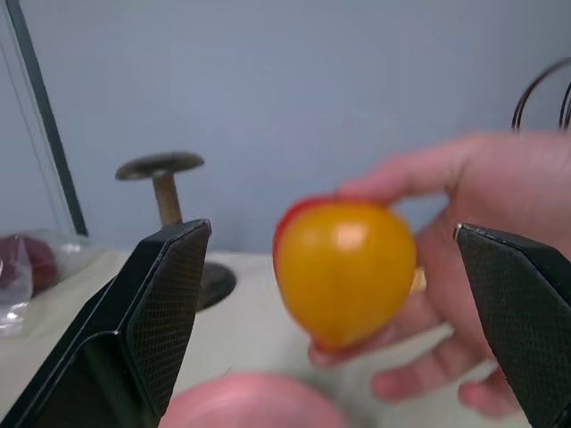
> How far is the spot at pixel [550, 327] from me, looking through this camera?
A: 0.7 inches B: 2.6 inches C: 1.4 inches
B
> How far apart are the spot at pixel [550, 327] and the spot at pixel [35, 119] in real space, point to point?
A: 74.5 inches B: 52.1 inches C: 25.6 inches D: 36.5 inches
D
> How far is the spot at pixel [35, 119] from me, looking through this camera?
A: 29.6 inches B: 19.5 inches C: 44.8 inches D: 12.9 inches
A
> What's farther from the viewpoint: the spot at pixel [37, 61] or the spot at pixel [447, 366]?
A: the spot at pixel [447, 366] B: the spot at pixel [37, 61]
B
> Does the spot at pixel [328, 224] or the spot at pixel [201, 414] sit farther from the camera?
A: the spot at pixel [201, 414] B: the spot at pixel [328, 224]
A
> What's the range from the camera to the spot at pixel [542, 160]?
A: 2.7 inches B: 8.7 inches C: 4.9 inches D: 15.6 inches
C
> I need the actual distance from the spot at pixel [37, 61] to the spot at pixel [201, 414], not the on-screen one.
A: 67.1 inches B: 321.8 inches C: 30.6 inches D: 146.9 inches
C
